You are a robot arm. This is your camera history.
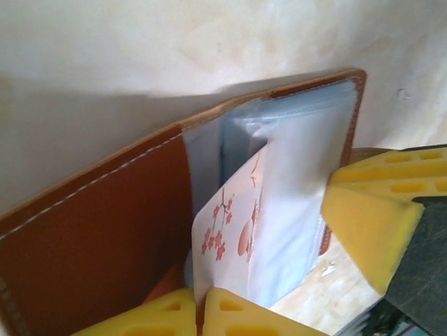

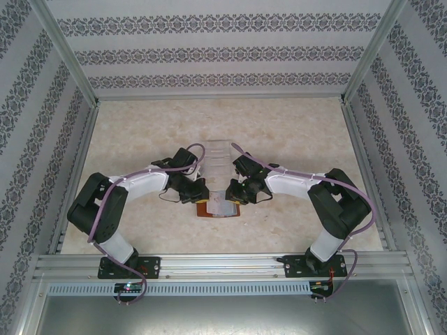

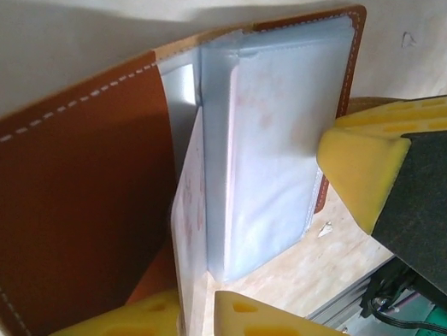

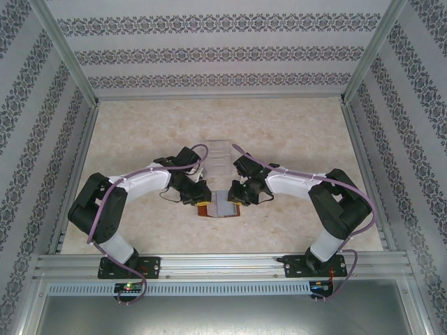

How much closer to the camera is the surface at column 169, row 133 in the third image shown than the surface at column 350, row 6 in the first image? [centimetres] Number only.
3.0

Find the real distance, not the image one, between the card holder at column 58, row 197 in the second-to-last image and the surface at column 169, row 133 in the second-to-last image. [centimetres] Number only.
3.7

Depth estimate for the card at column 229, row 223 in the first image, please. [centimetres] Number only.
9.9

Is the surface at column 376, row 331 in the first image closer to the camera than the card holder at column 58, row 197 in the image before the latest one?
No

